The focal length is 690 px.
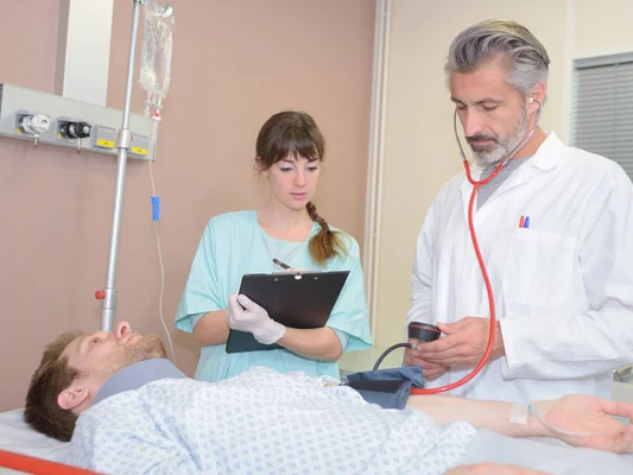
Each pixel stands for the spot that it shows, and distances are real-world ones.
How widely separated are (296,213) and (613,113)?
5.12ft

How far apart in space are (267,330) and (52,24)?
114 cm

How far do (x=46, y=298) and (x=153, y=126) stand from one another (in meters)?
0.63

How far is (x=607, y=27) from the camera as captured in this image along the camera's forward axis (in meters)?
2.77

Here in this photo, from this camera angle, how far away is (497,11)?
10.0 feet

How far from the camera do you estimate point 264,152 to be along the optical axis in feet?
6.37

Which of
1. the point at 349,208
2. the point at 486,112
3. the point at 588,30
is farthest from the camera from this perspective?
the point at 349,208

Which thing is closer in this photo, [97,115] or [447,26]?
[97,115]

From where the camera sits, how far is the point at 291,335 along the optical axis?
5.82ft

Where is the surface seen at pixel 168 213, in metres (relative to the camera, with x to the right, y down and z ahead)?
(-0.52, -0.09, 2.44)

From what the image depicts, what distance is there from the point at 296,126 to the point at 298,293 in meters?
0.52

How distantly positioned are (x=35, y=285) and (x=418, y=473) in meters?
1.40

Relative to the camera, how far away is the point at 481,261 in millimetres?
1506

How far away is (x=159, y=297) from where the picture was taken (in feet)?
7.92

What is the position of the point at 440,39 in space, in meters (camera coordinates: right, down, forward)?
(0.58, -0.93, 3.24)

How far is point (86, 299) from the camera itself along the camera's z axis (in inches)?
86.3

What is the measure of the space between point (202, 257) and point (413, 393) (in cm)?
81

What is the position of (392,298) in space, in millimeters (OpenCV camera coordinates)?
(367, 295, 3345)

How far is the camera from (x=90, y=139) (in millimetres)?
2114

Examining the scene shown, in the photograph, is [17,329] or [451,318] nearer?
[451,318]

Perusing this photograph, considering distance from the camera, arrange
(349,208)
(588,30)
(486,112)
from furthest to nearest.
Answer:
1. (349,208)
2. (588,30)
3. (486,112)

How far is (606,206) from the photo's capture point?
1465mm

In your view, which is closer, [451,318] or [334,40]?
[451,318]
